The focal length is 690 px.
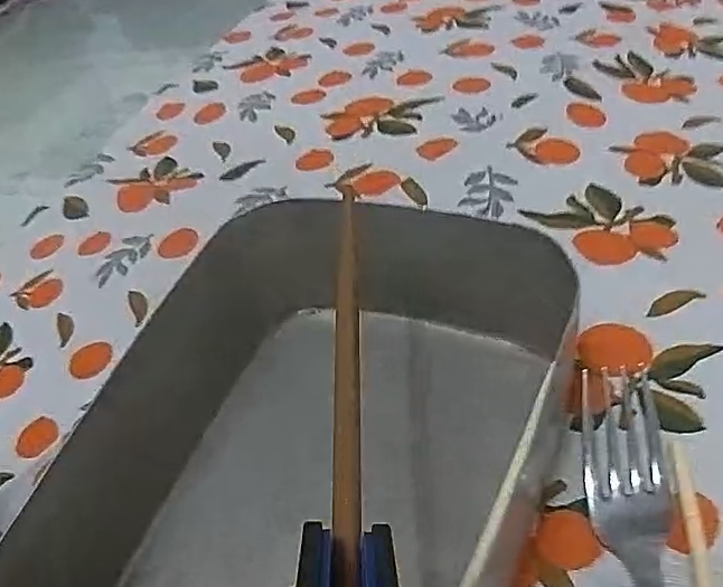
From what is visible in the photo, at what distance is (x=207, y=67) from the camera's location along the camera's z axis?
1.563 feet

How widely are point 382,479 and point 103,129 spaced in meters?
0.353

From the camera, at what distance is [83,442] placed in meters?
0.184

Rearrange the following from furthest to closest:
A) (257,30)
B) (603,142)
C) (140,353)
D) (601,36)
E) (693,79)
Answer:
(257,30) → (601,36) → (693,79) → (603,142) → (140,353)

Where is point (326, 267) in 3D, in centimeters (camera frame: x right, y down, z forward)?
(-1.3, -1.0, 25.4)

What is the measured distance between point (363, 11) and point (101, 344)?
337 millimetres

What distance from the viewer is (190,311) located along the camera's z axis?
0.224 m

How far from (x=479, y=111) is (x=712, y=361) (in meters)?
0.194

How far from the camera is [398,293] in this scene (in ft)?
0.818

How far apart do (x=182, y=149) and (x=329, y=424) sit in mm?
230

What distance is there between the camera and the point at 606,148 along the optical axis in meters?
0.319

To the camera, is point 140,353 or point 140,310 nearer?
point 140,353

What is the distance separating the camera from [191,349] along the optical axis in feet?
0.747

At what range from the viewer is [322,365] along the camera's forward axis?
25.0cm

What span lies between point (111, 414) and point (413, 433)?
9.6 cm

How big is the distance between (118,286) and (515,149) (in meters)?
0.201

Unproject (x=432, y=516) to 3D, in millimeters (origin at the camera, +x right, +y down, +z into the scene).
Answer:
(22, 67, 199)

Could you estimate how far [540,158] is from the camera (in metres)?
0.319

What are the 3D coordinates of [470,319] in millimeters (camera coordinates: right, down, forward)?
(38, 9, 239)

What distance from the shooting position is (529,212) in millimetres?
292

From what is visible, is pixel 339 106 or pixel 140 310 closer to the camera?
pixel 140 310

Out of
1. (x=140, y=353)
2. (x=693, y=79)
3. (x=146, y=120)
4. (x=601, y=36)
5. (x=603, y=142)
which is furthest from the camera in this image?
(x=146, y=120)

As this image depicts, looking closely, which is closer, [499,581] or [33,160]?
[499,581]
